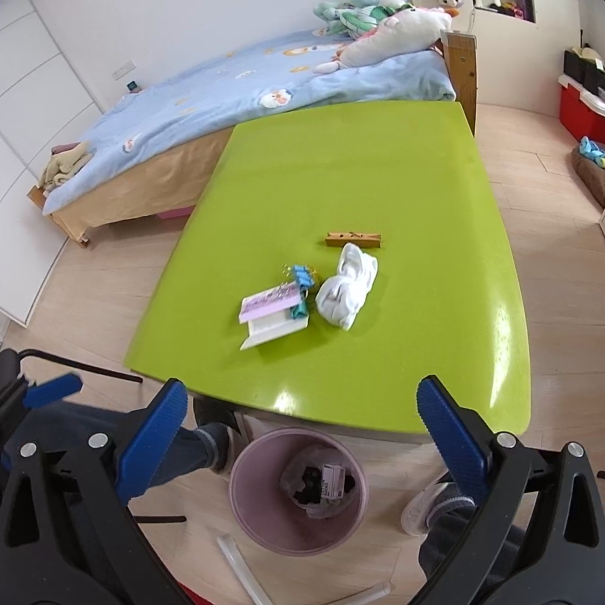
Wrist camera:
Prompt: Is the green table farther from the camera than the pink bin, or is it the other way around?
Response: pink bin

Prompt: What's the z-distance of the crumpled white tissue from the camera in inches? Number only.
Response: 9.3

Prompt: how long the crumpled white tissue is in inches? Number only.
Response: 2.7

